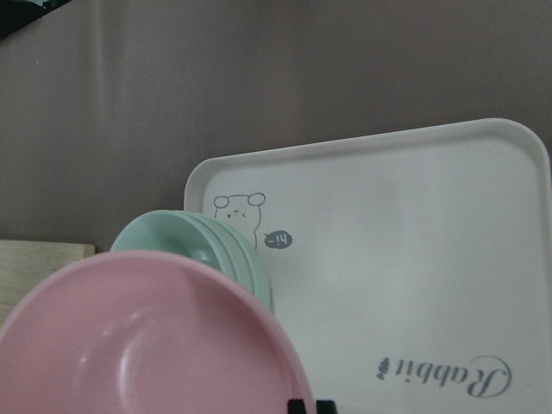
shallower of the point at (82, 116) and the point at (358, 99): The point at (358, 99)
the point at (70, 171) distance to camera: 527 mm
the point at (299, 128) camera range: 358 mm
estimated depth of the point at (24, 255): 532 mm
